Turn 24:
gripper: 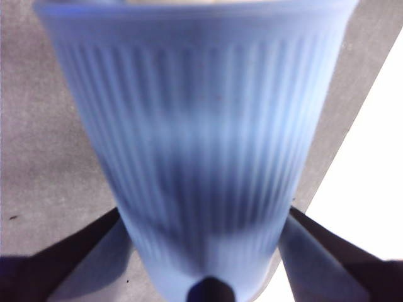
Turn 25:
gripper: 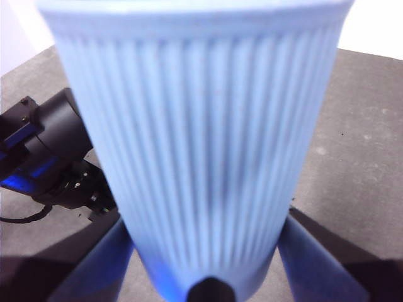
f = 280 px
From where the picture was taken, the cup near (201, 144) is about 6.2 centimetres away.
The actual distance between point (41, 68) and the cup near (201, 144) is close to 81.5 centimetres.
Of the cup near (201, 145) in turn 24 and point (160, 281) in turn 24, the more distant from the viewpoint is point (160, 281) in turn 24.
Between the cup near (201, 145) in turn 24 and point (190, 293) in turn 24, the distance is 4.3 centimetres.
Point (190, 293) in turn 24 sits 7.6 centimetres from the camera.
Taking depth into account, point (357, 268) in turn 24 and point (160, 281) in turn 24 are 6.3 centimetres apart.
